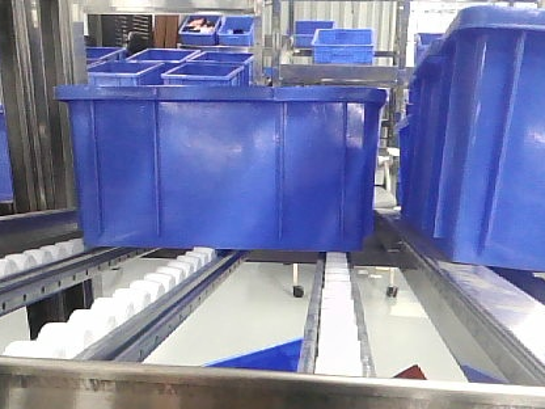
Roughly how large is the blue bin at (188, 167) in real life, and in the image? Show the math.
True size: about 31.9 cm
Edges: (76, 167), (373, 168)
Size in pixels = sqrt((373 - 76)^2 + (168 - 167)^2) = 297 px
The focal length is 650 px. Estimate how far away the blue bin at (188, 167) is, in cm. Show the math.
Depth = focal length * true size / size in pixels = 650 * 31.9 / 297 = 69.8 cm
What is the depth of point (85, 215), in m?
0.717
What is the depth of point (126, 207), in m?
0.709
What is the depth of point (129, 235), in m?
0.718
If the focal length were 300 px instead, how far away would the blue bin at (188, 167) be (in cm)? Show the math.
Depth = focal length * true size / size in pixels = 300 * 31.9 / 297 = 32.2 cm
